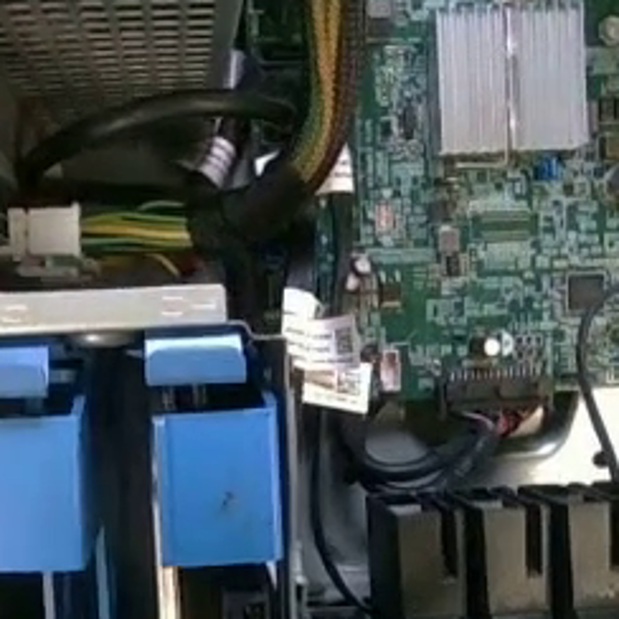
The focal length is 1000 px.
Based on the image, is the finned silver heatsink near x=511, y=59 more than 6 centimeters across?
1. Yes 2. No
2
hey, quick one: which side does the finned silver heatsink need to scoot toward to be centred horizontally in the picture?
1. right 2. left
2
